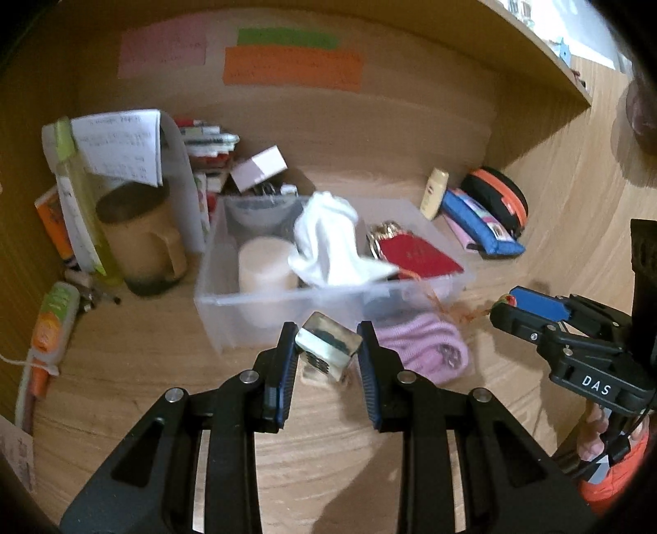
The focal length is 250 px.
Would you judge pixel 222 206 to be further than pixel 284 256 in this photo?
Yes

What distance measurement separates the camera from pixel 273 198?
28.9 centimetres

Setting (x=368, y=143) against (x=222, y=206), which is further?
(x=368, y=143)

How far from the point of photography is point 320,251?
0.665 ft

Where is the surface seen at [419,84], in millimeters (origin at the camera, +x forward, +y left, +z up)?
(326, -154, 308)

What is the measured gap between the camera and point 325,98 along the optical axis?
0.322m

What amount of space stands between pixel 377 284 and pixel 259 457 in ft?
0.545

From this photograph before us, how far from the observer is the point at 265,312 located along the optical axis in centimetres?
18.3

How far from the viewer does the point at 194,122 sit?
276 millimetres

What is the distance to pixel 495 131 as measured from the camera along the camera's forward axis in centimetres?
39.2

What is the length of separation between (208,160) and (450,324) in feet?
1.036

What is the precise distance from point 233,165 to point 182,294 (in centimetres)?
18.0

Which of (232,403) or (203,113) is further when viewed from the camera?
(203,113)

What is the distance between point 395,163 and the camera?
0.425 metres

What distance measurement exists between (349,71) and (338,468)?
472mm

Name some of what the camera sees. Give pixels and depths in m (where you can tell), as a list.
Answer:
- tan mug (141, 242): 0.193 m
- clear plastic bin (230, 283)
- pale round tub (265, 267): 0.203 m
- small shiny block (328, 349): 0.099 m
- white cloth (328, 242): 0.211 m
- red pouch (414, 256): 0.245 m

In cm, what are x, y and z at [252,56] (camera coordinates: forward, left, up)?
(25.1, 10.6, 29.4)

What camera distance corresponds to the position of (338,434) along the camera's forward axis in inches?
6.59
